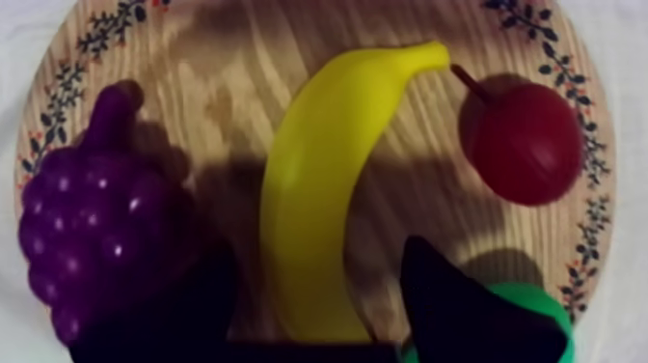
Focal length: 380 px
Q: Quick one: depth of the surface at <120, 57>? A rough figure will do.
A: Maybe 13cm.
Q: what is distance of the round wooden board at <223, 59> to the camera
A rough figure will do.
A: 14cm.
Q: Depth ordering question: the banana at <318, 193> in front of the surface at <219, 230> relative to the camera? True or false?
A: true
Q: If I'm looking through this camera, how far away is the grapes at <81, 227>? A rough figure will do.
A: The depth is 10cm.
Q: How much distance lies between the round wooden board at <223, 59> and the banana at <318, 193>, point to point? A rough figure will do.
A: roughly 7cm
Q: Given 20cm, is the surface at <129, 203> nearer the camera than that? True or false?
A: true
